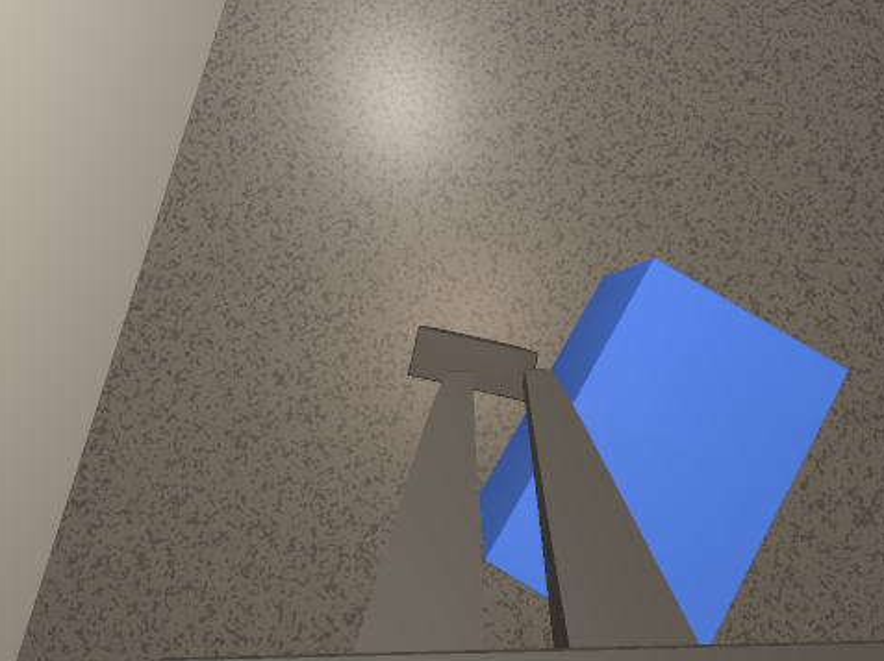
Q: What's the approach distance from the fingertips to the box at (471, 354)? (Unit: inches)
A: 3 in
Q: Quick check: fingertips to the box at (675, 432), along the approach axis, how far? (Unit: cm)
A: 5 cm
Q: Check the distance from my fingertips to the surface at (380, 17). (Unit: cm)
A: 33 cm
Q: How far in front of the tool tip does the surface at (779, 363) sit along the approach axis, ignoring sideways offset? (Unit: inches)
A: 3 in
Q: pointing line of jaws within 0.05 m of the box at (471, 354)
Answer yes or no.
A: no
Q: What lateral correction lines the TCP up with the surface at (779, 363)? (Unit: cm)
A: right 15 cm
